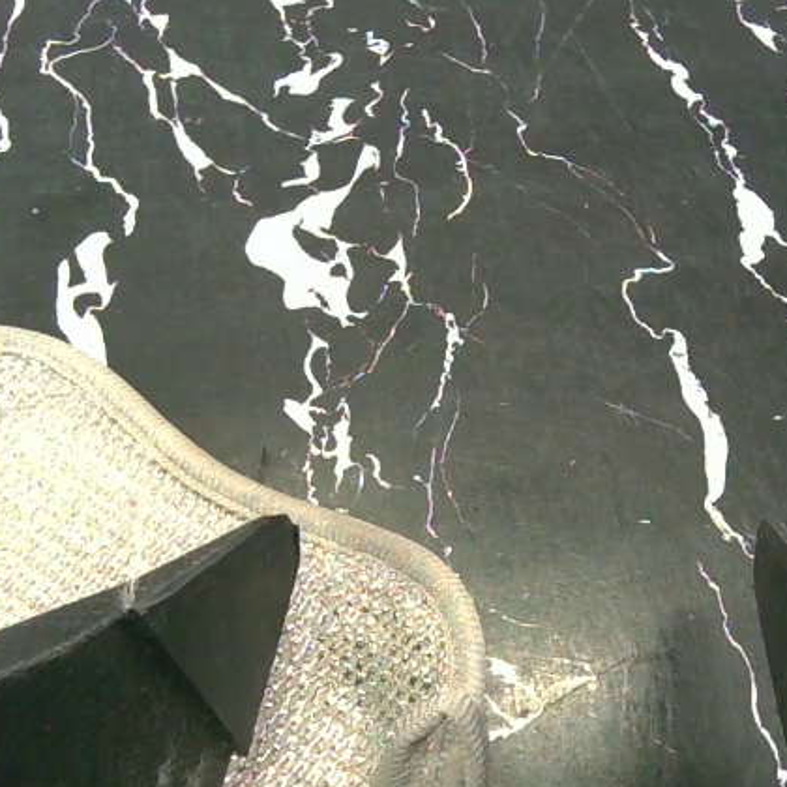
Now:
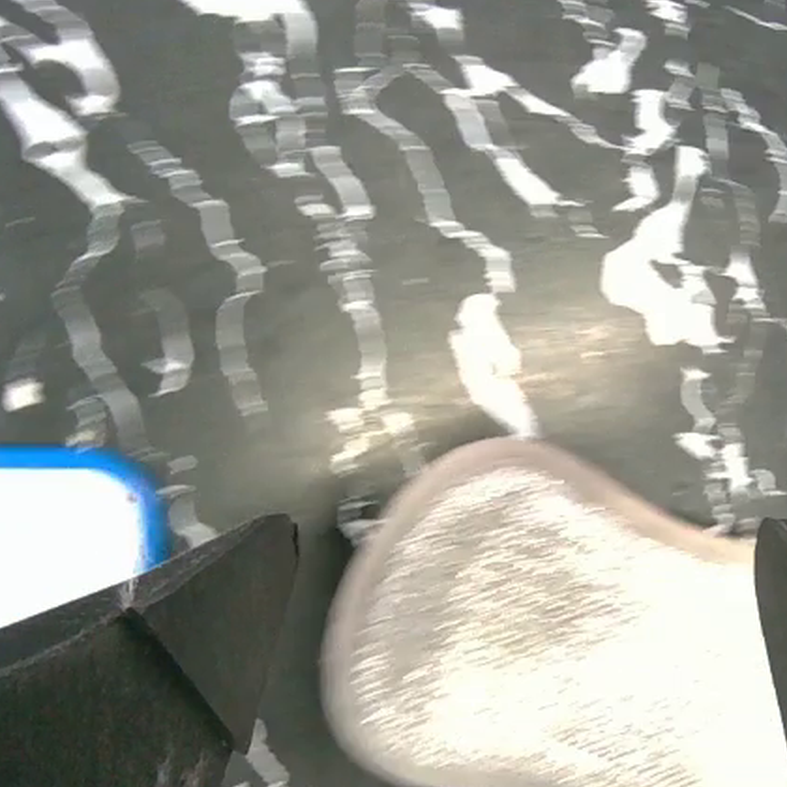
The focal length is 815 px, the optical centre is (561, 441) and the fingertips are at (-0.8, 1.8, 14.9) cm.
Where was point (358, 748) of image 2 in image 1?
out of view
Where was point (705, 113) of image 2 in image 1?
[401, 124]
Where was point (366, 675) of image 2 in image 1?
out of view
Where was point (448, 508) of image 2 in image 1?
out of view
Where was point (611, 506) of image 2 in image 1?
[135, 435]
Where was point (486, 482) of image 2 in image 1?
out of view
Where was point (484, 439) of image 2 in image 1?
[7, 327]
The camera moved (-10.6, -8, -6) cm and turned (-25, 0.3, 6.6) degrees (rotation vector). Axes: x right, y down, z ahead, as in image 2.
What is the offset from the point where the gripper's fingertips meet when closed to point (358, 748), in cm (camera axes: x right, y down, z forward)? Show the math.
Match in image 1: out of view, so can't triangulate
Depth by eye ≈ 20.3 cm
Right of the camera = (x − centre x) × depth / focal length = (358 − 561) × 20.3 / 815 = -5.1 cm
Down from the camera = (y − centre y) × depth / focal length = (748 − 441) × 20.3 / 815 = 7.6 cm
Offset = (right, down, depth) − fingertips = (-5.1, 7.6, 20.3) − (-0.8, 1.8, 14.9) = (-4.3, 5.8, 5.4) cm
Would the fingertips close on that exact spot? no
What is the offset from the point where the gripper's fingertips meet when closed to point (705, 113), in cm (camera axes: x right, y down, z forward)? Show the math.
Match in image 1: (401, 124)
Lens distortion: small
Corrected for the turn = (401, 124) rotated by (25, -0.3, -6.6) degrees = (269, -377)
Disparity in y = -377 − 113 = -490 px
Pixels from centre = -377 − 441 = -818 px
Depth = (focal length × move down − pixels from centre × move ahead) / disparity = (815 × (-8) − (-818) × (-6)) / (-490) = (-6520 − 4908) / (-490) = -11428 / (-490) = 23.3 cm
Right of the camera = (x − centre x) × depth / focal length = (705 − 561) × 23.3 / 815 = 4.1 cm
Down from the camera = (y − centre y) × depth / focal length = (113 − 441) × 23.3 / 815 = -9.4 cm
Offset = (right, down, depth) − fingertips = (4.1, -9.4, 23.3) − (-0.8, 1.8, 14.9) = (4.9, -11.2, 8.4) cm
Would the fingertips close on that exact spot? no
